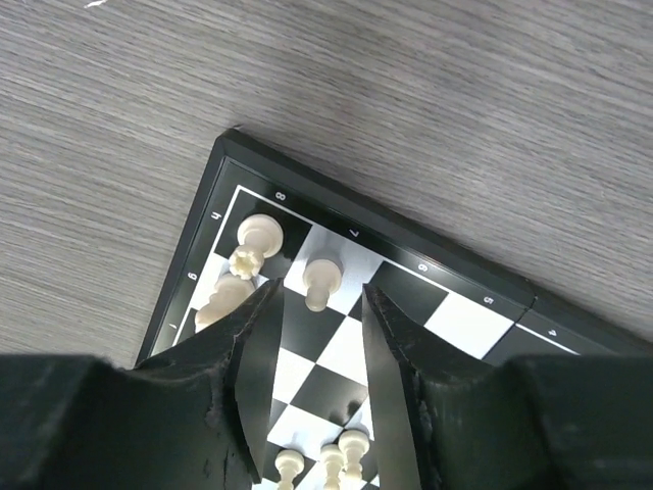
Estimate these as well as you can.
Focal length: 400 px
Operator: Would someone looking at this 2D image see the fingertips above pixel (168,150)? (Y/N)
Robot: N
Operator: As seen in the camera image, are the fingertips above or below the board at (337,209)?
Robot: below
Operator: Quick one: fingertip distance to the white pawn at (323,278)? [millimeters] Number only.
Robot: 10
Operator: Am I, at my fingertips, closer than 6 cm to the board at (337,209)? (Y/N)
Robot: Y
